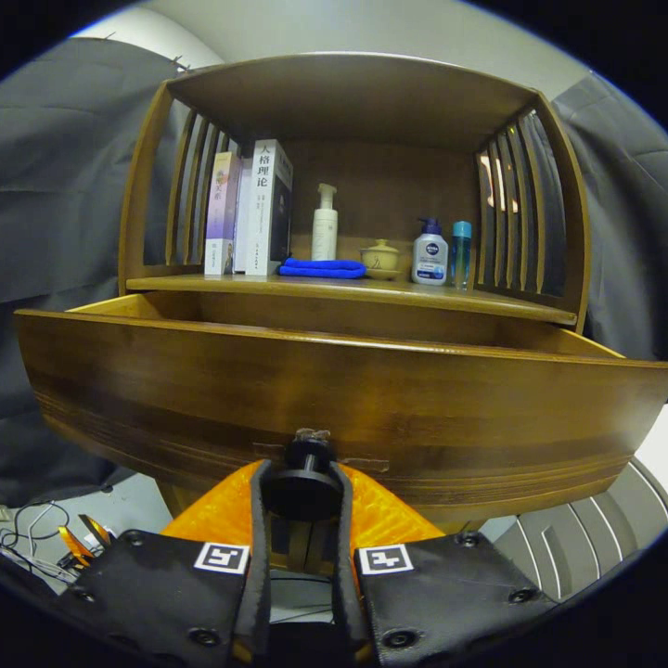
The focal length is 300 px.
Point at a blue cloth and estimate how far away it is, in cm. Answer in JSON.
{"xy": [298, 267], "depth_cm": 46.2}
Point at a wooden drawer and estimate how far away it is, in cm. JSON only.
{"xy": [480, 406], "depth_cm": 13.2}
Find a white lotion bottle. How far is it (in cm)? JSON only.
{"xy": [323, 216], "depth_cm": 49.0}
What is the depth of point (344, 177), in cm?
55.3
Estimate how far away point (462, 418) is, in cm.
13.6
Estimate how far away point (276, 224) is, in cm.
45.9
